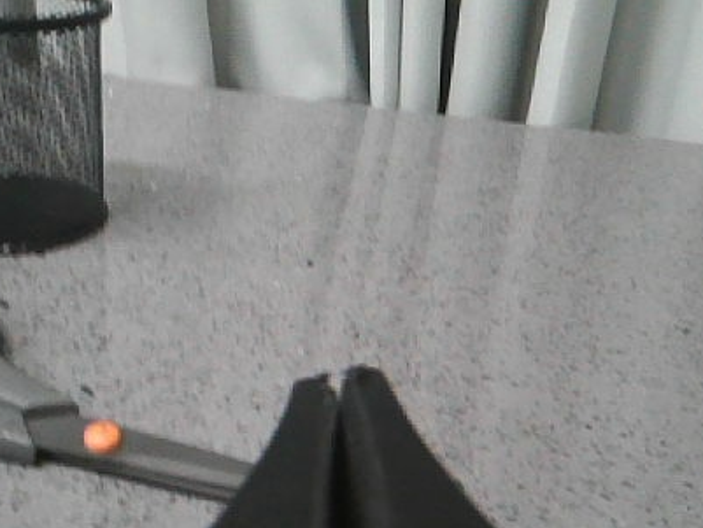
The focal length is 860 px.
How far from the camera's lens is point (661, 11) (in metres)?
0.599

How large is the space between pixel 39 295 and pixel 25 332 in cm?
2.8

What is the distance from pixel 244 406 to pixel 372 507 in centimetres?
20.4

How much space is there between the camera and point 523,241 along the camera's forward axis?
0.418 metres

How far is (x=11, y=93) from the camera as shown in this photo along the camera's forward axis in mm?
331

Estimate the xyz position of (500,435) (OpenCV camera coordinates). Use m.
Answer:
(0.047, 0.054, 0.279)

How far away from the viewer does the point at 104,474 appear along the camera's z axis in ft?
0.812

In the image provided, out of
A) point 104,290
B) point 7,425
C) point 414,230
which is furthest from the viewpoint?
point 414,230

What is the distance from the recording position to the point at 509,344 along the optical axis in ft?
1.081

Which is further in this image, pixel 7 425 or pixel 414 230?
pixel 414 230

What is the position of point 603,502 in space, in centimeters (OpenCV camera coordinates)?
(7.3, 6.8, 25.5)

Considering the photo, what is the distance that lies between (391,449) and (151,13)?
564mm

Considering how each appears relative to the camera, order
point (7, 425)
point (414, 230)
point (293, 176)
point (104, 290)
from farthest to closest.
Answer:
point (293, 176) → point (414, 230) → point (104, 290) → point (7, 425)

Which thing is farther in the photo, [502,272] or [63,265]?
[502,272]

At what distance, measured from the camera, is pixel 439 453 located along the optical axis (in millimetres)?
268

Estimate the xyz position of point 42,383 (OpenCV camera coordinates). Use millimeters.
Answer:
(-100, 38, 282)

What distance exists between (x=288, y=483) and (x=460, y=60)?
1.841 ft

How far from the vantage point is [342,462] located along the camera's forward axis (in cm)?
9.1

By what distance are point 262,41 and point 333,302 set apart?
351 mm

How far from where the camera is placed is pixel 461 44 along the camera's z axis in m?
0.609

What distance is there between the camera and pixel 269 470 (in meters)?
0.088

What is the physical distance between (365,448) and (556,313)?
0.276 m

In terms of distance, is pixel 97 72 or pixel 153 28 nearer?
pixel 97 72
